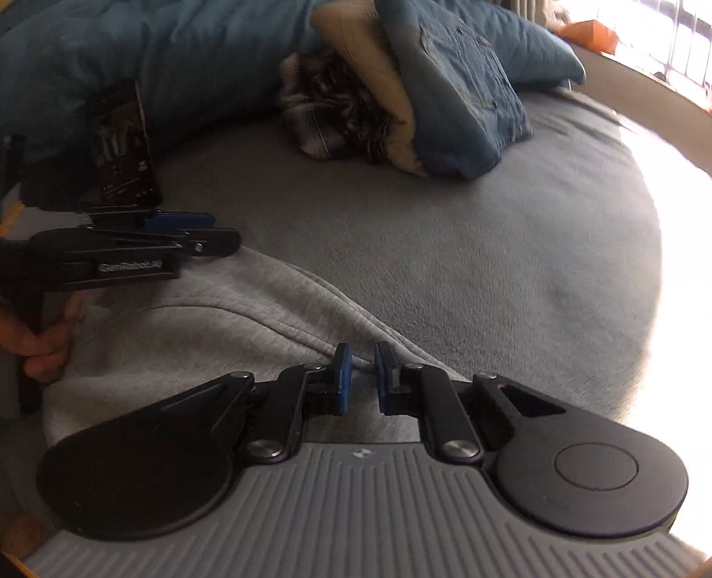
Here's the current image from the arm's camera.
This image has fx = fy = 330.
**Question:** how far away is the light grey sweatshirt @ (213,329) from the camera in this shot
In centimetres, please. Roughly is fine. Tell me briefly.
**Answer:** The range from the camera to the light grey sweatshirt @ (213,329) is 15 cm.

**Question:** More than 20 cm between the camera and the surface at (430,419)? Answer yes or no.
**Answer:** No.

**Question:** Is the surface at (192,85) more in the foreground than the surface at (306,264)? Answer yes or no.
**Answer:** No.

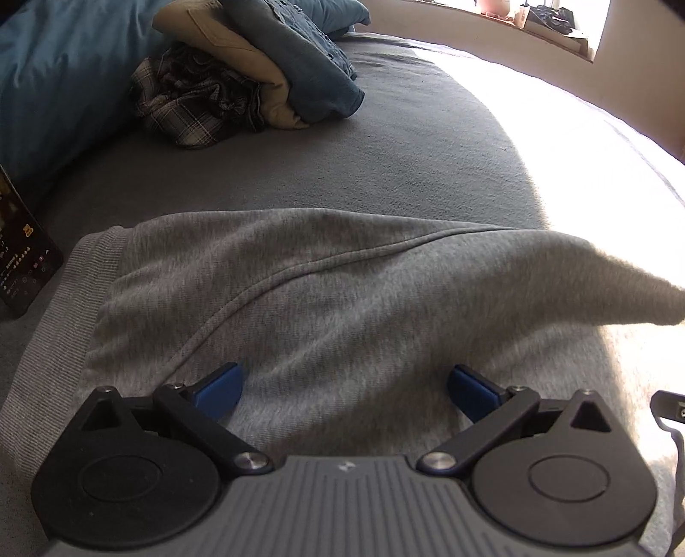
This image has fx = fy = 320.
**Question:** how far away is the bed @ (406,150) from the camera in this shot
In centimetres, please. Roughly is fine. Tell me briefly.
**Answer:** The range from the camera to the bed @ (406,150) is 29 cm.

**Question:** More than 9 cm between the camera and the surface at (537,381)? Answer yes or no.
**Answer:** Yes.

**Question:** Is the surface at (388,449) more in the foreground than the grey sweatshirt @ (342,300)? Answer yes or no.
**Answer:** Yes.

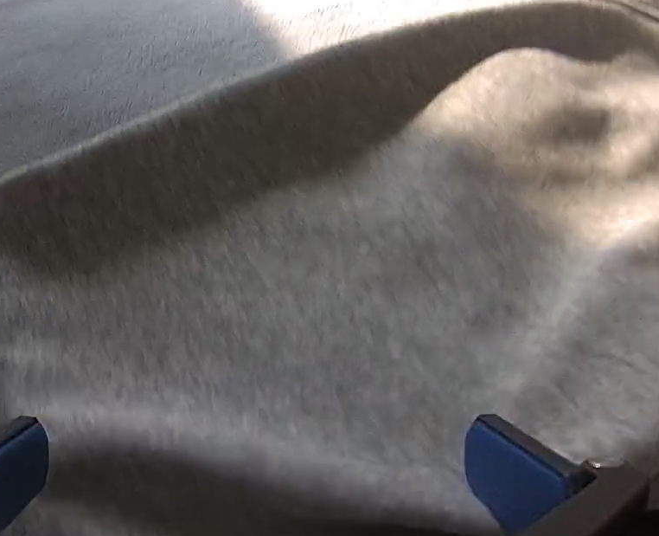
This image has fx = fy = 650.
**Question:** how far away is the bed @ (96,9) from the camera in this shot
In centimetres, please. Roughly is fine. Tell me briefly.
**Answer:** The range from the camera to the bed @ (96,9) is 39 cm.

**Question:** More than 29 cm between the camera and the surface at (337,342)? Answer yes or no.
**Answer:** No.

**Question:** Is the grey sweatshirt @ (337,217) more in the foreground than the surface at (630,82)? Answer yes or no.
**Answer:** Yes.

